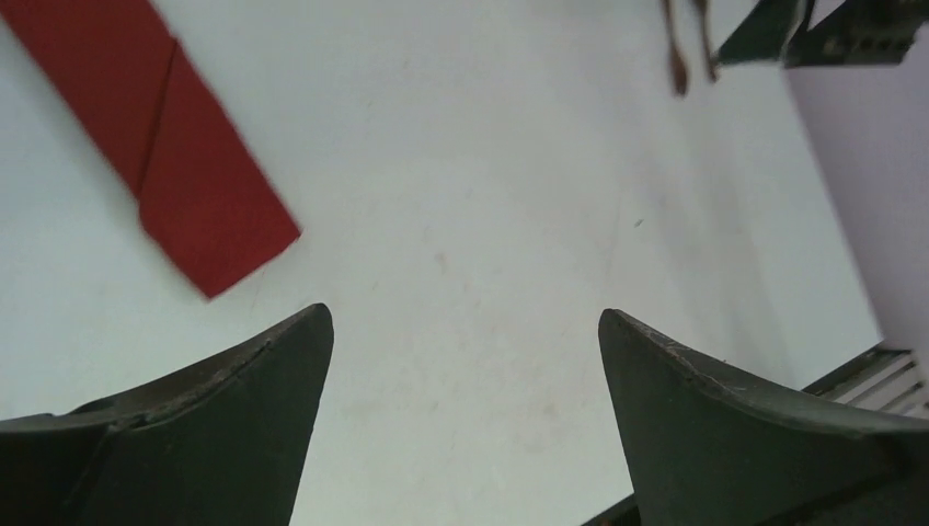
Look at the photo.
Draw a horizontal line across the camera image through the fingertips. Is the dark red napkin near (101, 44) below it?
No.
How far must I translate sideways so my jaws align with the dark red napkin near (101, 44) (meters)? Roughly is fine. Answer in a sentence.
The left/right gap between the gripper fingers and the dark red napkin near (101, 44) measures 0.27 m to the left.
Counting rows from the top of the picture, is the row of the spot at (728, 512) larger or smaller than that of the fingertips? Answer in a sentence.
The row number is larger for the spot at (728, 512).
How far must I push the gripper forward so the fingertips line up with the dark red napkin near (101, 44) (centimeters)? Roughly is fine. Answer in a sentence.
To be level with the dark red napkin near (101, 44), the gripper must still advance 26 cm.
